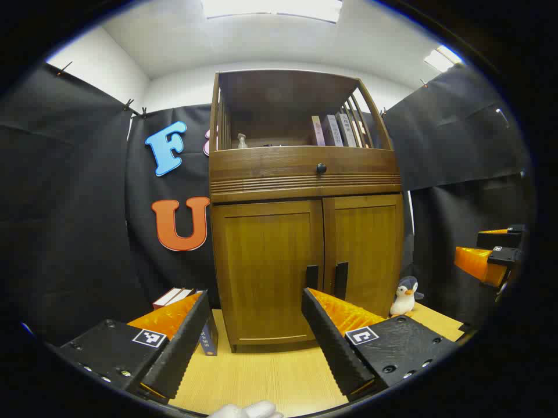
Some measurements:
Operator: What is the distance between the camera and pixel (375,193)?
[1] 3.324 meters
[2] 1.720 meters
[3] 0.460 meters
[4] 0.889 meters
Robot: [3] 0.460 meters
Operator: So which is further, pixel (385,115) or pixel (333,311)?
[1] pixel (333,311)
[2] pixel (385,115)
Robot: [2] pixel (385,115)
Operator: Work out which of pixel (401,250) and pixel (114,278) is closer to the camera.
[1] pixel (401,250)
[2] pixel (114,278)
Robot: [1] pixel (401,250)
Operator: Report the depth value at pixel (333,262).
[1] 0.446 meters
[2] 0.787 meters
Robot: [1] 0.446 meters
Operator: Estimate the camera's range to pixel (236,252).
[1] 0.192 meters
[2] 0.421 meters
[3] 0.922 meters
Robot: [2] 0.421 meters
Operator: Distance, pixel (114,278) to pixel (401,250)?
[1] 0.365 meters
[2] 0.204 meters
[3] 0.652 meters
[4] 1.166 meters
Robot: [4] 1.166 meters
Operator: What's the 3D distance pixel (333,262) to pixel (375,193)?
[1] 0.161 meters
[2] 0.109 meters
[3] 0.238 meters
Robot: [3] 0.238 meters
